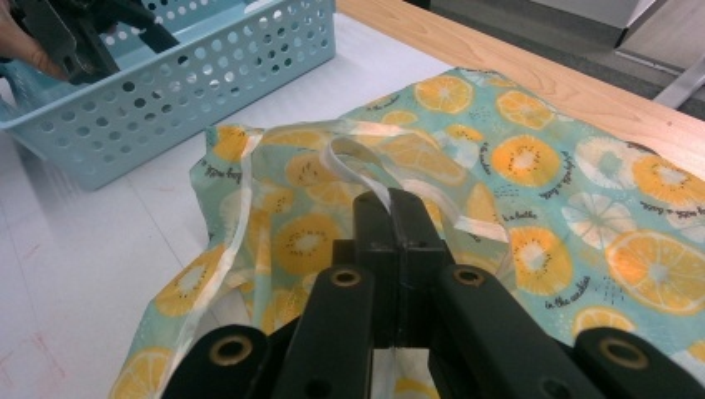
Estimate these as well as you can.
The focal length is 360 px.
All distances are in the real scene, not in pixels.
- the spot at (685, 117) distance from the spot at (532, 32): 1.382 m
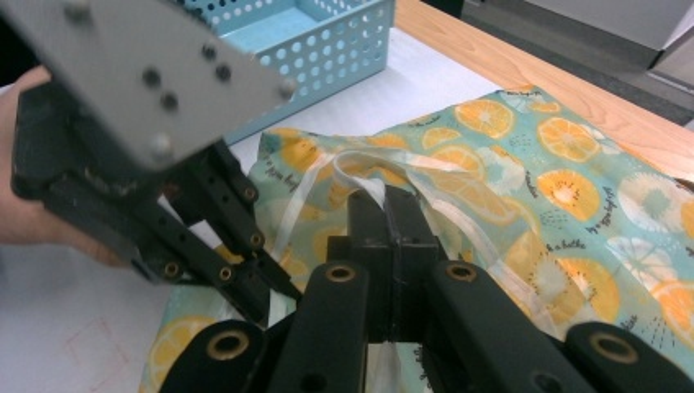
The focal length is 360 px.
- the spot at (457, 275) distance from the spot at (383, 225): 0.026 m
